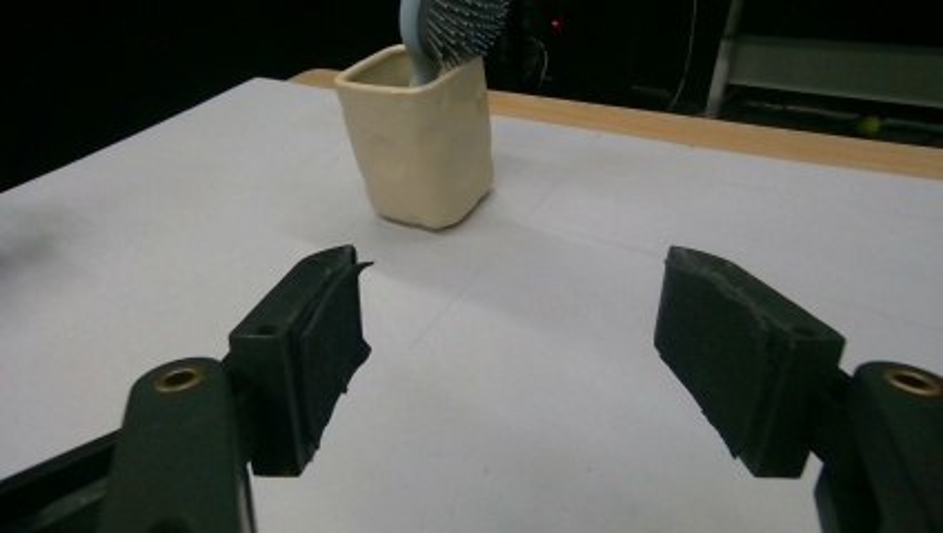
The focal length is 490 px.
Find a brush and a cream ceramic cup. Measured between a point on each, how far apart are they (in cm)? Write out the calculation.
Brush: pixel (450, 27), depth ≈ 28.3 cm
Cream ceramic cup: pixel (417, 127), depth ≈ 29.6 cm
Difference in the image plane ≈ 6.0 cm
Depth difference = 29.6 - 28.3 = 1.3 cm
Straight-line distance = √(difference in the image plane² + depth difference²) = √(6.0² + 1.3²) = 6.1 cm
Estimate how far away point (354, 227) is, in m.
0.372
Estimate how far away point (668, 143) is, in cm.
41.5
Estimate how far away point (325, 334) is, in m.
0.080
